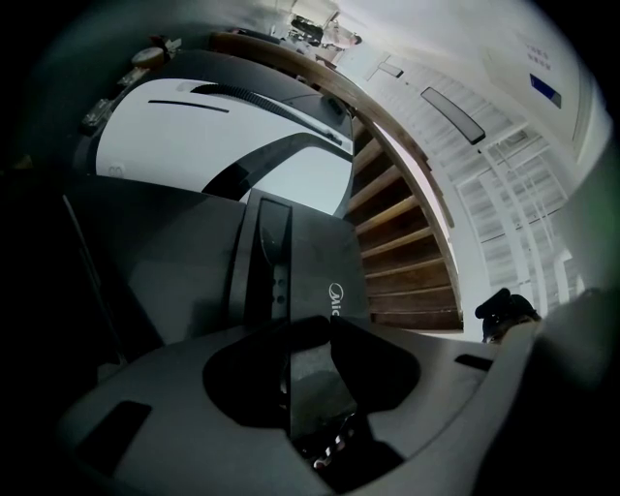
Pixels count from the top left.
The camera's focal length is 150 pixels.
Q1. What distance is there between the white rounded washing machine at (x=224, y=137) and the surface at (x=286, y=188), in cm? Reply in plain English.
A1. A string stretched from the white rounded washing machine at (x=224, y=137) to the surface at (x=286, y=188) would measure 20.1 cm.

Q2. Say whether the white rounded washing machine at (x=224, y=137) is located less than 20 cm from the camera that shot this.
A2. No.

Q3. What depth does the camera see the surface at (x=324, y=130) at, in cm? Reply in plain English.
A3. Measured from the camera, the surface at (x=324, y=130) is 43.4 cm away.

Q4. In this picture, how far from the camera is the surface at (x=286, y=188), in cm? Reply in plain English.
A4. Relative to the camera, the surface at (x=286, y=188) sits at a depth of 37.8 cm.

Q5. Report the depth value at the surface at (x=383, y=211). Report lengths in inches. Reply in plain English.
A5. From the lens, the surface at (x=383, y=211) is about 49.9 in away.

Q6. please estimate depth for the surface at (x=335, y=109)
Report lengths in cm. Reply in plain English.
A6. From the viewpoint of this photo, the surface at (x=335, y=109) is 49.0 cm away.

